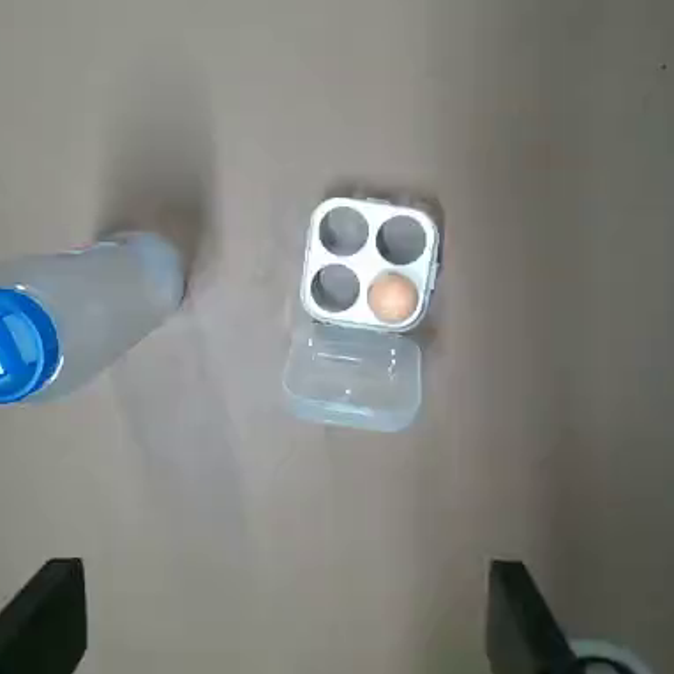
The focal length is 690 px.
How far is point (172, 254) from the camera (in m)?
0.582
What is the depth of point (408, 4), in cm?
53.8
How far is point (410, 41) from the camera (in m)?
0.544
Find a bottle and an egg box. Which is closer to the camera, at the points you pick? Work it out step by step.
Bottle: pixel (41, 323), depth ≈ 37.1 cm
Egg box: pixel (369, 263), depth ≈ 56.1 cm
Comparison: 37.1 < 56.1
Answer: bottle
